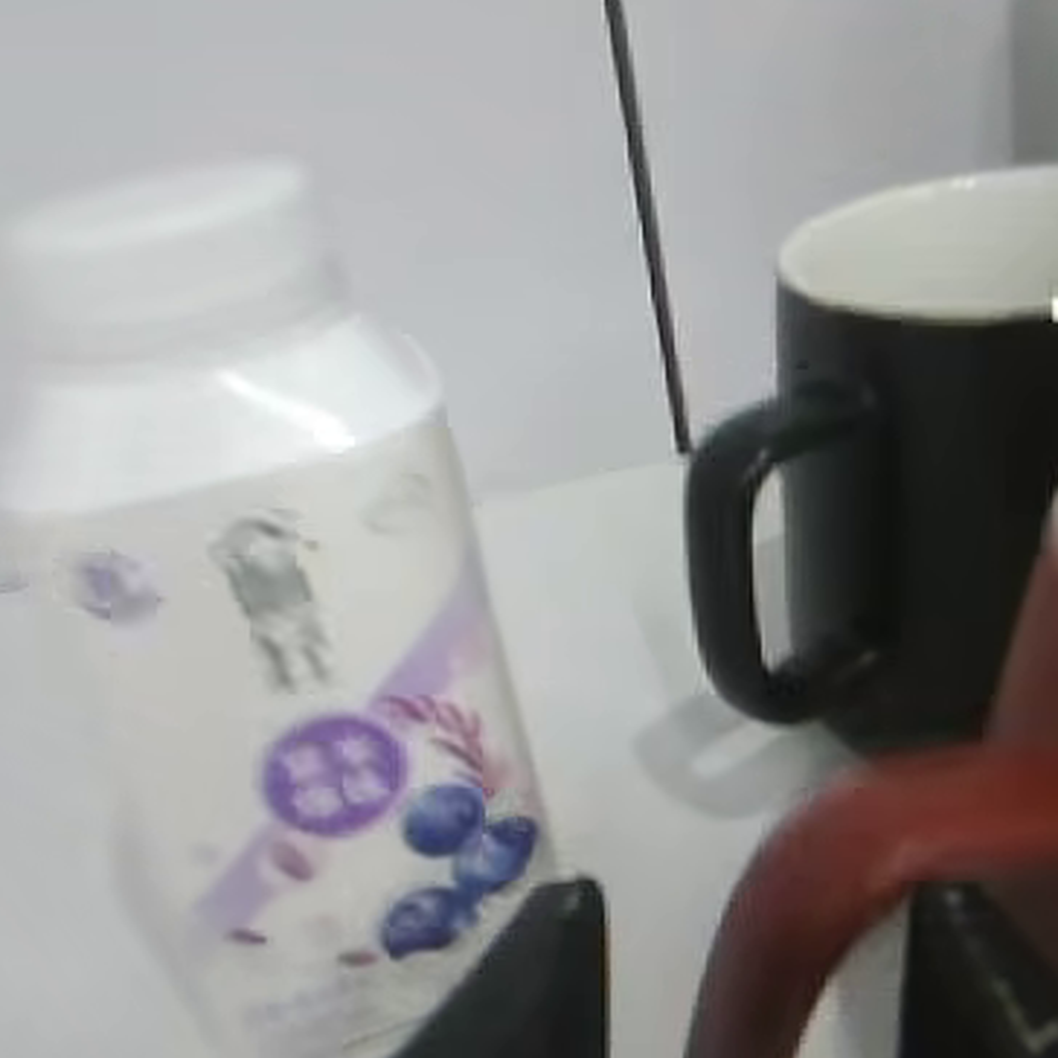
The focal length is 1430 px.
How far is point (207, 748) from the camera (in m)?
0.188
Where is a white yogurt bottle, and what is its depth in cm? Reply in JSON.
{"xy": [254, 739], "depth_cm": 18.9}
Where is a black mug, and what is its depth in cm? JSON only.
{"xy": [1036, 446], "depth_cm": 21.7}
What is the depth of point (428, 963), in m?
0.213
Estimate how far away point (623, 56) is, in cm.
35.7
